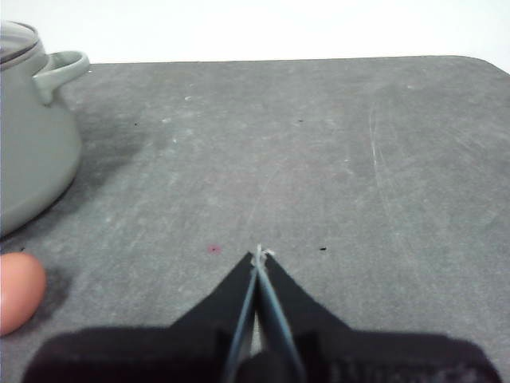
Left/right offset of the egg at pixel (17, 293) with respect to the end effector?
Approximately 6.0 in to the left.
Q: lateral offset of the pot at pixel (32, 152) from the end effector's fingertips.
Estimate: 7.2 in to the left.
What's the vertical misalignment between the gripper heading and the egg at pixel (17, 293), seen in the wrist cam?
Nudge it 2.7 in down.
